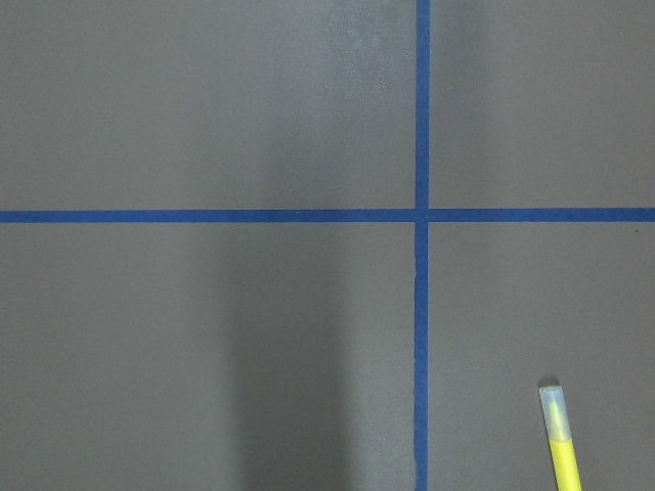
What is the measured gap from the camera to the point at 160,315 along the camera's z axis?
37.5 centimetres

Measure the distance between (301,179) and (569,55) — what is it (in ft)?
0.716

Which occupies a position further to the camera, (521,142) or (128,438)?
(128,438)

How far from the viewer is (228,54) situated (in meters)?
0.373

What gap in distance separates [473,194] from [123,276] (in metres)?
0.281

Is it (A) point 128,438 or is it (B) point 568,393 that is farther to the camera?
(A) point 128,438

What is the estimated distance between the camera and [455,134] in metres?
0.354

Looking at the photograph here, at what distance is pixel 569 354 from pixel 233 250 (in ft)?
0.861

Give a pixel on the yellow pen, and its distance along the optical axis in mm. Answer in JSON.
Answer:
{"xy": [560, 439], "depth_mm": 330}

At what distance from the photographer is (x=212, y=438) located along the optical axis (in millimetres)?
370

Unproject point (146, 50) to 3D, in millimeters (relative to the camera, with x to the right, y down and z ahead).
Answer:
(-146, -156, 380)

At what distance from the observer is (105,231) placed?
1.251 feet

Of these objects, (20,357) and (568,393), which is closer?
(568,393)

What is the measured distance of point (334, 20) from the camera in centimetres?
36.5

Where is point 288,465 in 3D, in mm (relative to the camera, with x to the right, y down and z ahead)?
(-31, 171, 363)

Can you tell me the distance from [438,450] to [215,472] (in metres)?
0.173

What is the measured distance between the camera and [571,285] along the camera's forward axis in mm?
344

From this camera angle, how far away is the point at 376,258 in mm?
359
